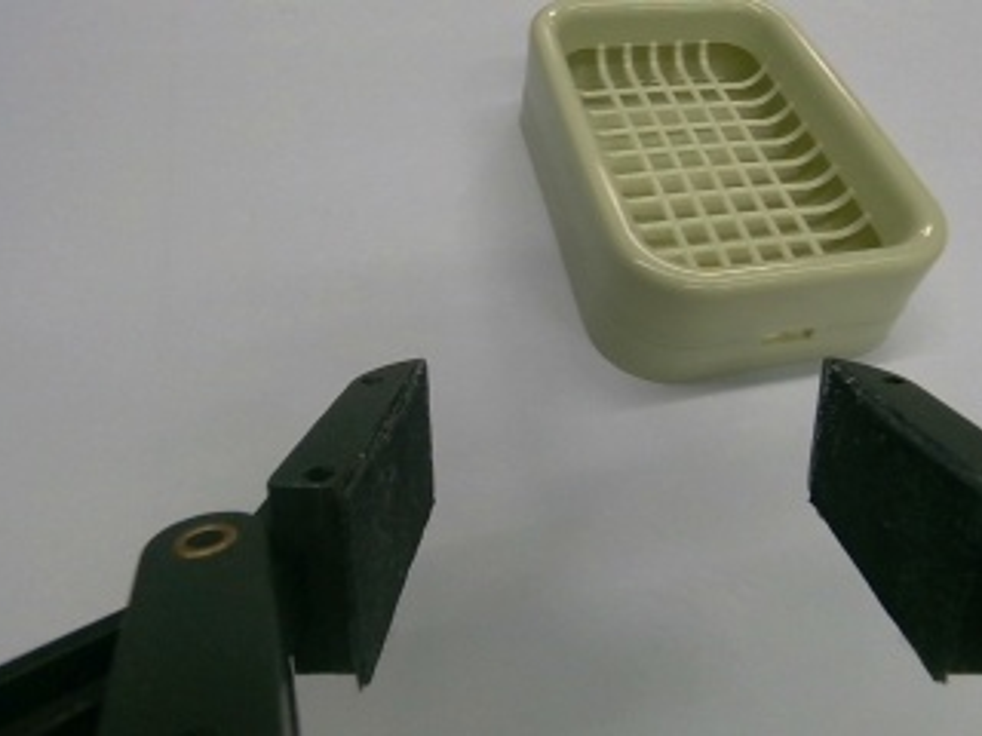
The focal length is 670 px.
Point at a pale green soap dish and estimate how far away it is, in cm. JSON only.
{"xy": [750, 222], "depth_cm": 17.7}
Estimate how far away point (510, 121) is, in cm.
21.9
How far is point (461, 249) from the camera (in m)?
0.184
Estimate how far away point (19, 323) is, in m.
0.159
